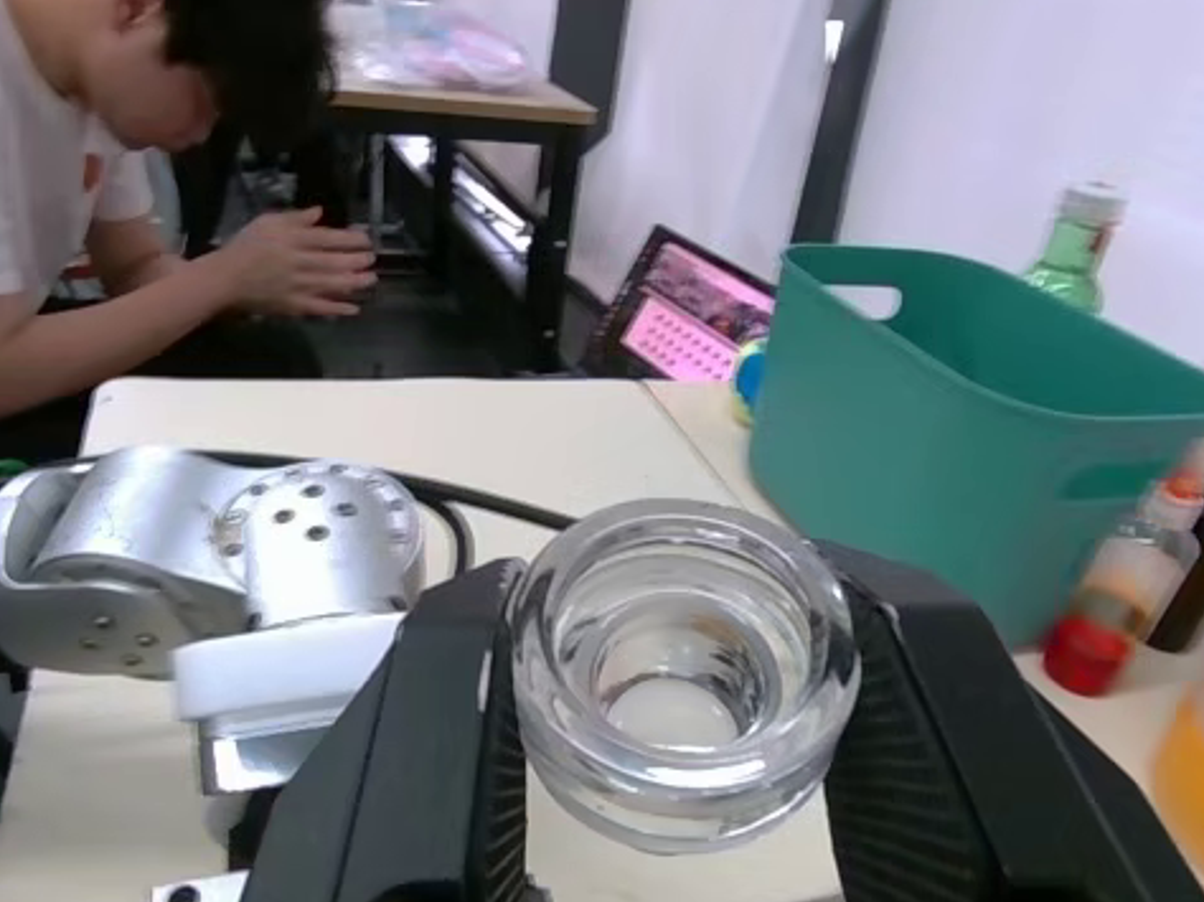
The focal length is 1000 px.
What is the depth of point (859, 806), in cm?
7.9
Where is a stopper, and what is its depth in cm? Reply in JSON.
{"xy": [684, 666], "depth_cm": 9.2}
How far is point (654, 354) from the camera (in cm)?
132.3
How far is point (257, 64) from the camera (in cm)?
88.5
